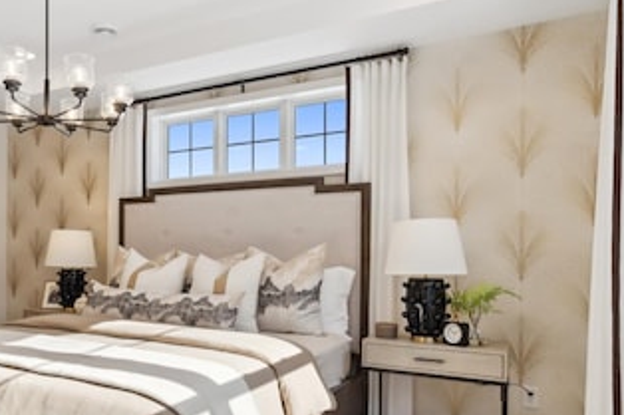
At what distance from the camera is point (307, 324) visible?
11.0ft

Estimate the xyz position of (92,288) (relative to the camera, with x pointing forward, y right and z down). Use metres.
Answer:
(3.65, -1.50, 0.56)

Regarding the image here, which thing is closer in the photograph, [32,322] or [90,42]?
[32,322]

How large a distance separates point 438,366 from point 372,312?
67 cm

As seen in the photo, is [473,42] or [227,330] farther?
[473,42]

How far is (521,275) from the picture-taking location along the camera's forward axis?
3542 mm

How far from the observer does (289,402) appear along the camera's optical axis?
7.98 feet

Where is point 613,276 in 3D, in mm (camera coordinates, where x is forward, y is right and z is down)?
(2583, 1178, 297)

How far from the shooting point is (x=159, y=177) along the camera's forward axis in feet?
14.9

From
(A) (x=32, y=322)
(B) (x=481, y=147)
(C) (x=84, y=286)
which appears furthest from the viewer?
(C) (x=84, y=286)

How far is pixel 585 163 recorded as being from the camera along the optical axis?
3.47 m

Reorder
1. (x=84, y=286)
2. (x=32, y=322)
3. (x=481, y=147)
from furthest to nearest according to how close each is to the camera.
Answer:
(x=84, y=286)
(x=481, y=147)
(x=32, y=322)

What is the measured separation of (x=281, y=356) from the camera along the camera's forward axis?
2608 mm

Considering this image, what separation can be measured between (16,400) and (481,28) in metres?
3.20

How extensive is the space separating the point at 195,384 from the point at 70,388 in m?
0.45

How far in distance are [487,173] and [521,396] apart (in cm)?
129

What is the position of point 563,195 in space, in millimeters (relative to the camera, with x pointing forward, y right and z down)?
(3494, 1332, -45)

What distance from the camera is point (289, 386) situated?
97.7 inches

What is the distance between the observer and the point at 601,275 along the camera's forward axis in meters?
2.65

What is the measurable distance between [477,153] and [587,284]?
929mm

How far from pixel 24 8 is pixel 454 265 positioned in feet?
9.65

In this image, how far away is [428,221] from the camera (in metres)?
3.20

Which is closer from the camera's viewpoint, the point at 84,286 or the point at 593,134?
the point at 593,134
